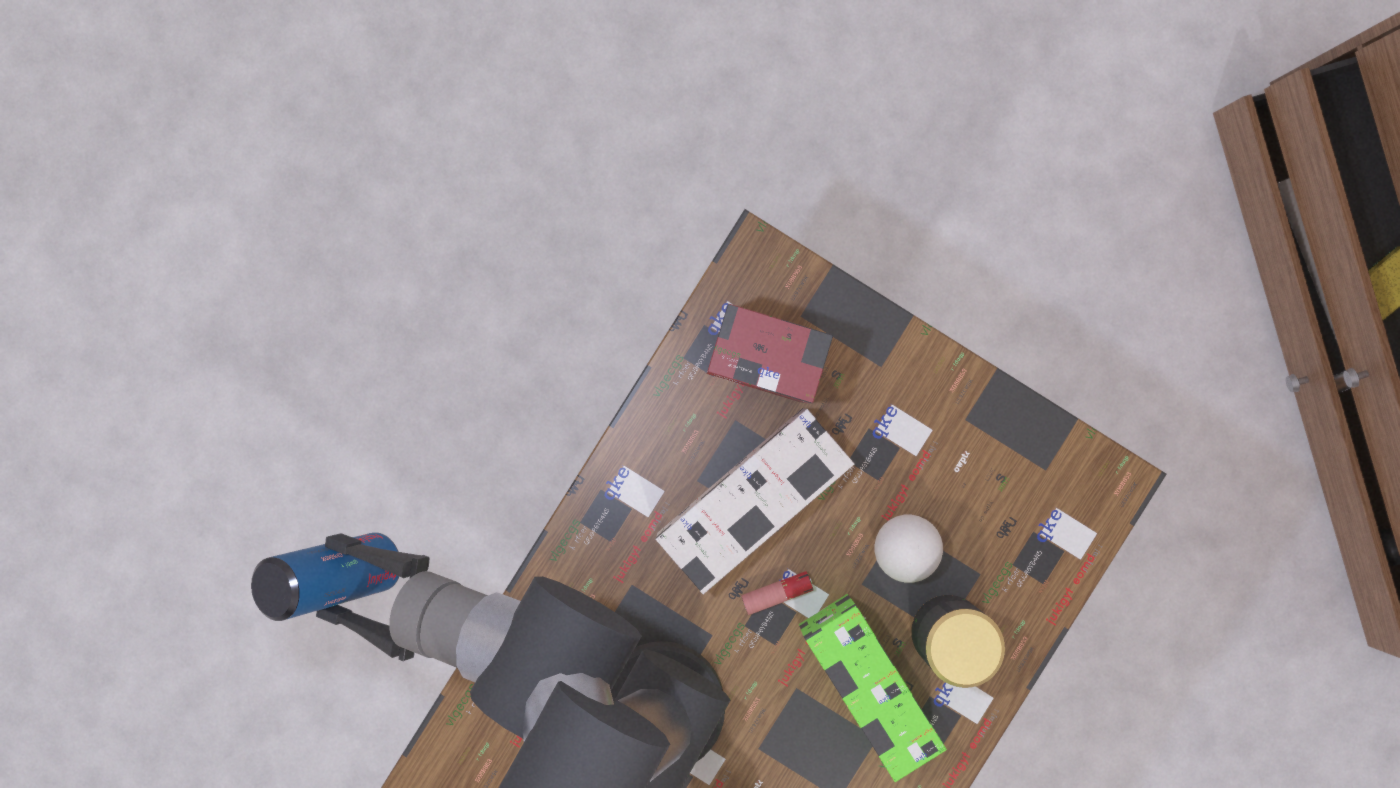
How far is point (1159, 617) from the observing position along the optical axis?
237.2 centimetres

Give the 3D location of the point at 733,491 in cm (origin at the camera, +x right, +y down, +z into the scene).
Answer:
(3.2, 9.4, 148.4)

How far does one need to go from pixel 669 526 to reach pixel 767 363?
8.22 inches

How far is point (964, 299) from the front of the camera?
93.39 inches

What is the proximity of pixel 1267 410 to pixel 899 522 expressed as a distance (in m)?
1.103

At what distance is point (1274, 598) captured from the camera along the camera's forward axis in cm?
237.2

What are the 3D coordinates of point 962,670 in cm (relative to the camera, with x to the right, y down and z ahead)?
(24.6, 25.9, 144.6)

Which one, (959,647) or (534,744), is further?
(959,647)

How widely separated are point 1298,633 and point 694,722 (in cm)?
132.8

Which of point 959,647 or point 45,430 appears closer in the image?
point 959,647

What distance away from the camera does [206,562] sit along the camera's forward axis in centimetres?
237.2

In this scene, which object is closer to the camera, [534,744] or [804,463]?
[534,744]

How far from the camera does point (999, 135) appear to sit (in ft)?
7.781

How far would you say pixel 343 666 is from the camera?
2373 millimetres

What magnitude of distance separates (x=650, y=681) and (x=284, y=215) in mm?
1242

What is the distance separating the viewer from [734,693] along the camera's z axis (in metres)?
1.556

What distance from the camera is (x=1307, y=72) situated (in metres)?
2.068
